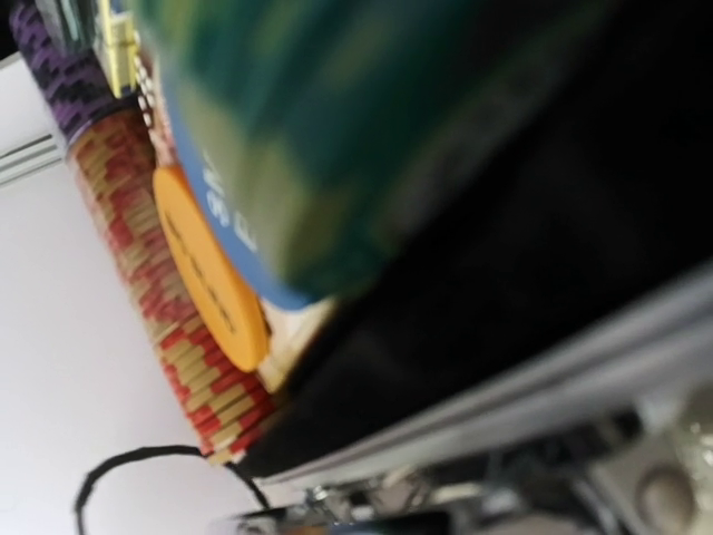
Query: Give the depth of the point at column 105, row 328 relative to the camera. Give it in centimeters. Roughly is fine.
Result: Looks like 72 cm.
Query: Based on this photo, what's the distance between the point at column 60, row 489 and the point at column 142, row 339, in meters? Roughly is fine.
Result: ~0.22 m
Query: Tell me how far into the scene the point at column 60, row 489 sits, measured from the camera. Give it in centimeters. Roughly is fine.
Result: It's 65 cm away.
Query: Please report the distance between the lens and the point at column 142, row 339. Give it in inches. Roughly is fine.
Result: Its depth is about 29 in.
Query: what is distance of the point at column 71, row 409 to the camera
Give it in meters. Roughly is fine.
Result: 0.68 m or so.
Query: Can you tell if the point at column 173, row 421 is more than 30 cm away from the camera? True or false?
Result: True
